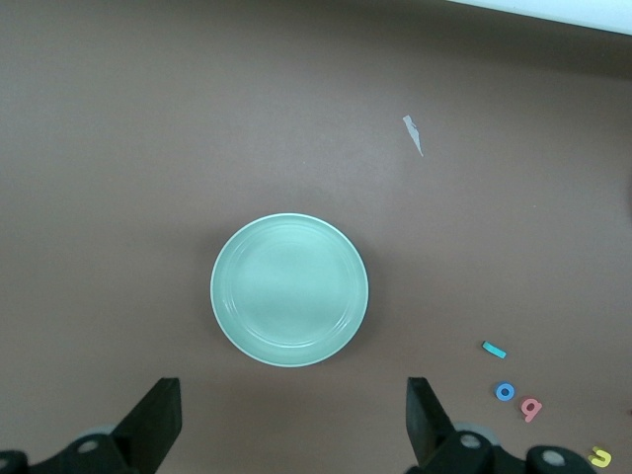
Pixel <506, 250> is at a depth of 50.1 cm.
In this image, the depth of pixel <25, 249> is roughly 50.0 cm.
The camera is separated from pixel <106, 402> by 52.6 cm.
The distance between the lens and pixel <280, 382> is 52.3 cm.
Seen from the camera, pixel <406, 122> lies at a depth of 48.1 cm.
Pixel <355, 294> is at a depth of 49.4 cm.
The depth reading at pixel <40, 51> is 47.0 cm.
